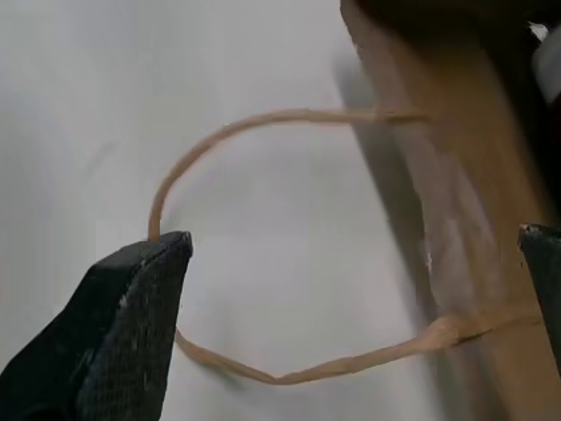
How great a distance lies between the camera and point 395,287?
0.193m

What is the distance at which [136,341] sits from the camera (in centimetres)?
7.5

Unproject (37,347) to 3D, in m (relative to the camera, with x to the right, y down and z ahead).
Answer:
(-0.029, 0.017, 0.065)

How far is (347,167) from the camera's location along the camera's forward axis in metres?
0.209

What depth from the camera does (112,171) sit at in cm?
20.4

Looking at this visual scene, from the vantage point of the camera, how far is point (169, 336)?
91 mm

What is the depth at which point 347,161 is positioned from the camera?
0.689ft

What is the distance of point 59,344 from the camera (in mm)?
65

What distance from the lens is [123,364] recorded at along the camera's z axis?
70mm

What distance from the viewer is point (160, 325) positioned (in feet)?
0.281
